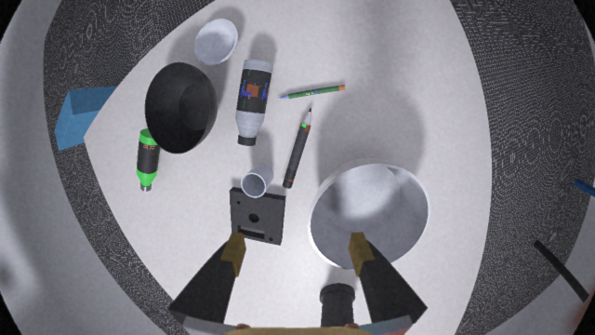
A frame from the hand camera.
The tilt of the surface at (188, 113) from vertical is 90°.
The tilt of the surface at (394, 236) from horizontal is 78°.
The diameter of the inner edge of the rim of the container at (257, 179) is 1.5 inches.
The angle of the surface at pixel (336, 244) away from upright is 12°.
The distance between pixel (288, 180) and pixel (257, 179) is 2.4 inches.
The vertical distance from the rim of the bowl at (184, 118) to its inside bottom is 2.7 inches.
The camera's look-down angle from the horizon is 71°.
